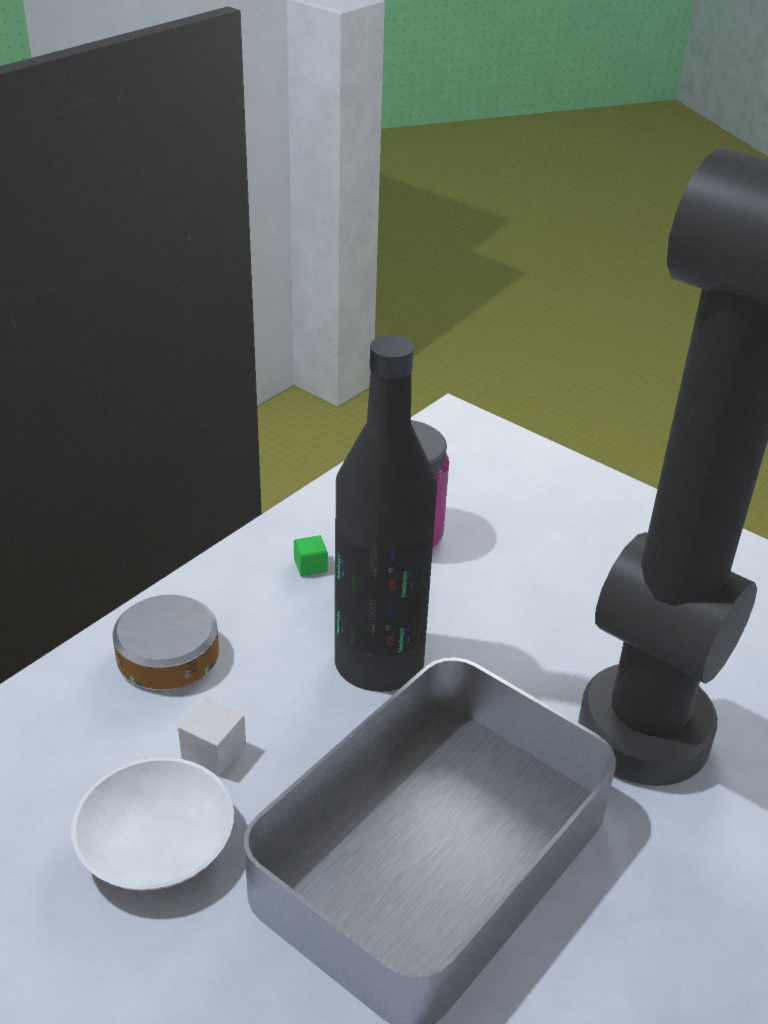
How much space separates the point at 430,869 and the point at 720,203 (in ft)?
1.577

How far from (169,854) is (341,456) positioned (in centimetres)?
181.5

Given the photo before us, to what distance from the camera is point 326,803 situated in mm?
854

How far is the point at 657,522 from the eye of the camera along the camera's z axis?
78.5 cm

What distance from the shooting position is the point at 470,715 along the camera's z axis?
93.3cm

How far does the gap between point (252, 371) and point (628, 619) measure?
843 millimetres

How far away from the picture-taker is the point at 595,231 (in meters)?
3.579

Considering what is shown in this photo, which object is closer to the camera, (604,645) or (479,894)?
(479,894)

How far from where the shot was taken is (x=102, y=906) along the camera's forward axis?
793 millimetres

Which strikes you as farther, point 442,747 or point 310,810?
point 442,747

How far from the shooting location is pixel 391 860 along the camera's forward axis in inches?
32.52

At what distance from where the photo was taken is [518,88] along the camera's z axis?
4309mm

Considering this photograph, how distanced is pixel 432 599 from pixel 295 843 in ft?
0.937

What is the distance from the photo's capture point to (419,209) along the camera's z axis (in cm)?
366.8

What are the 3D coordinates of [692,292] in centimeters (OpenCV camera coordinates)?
(86.4, -61.5, 327.9)

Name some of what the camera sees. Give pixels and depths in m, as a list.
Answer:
- can (166, 642): 0.945 m
- bowl (152, 823): 0.843 m

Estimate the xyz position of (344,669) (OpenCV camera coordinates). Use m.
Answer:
(-0.032, 0.129, 0.960)

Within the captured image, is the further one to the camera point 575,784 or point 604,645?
point 604,645
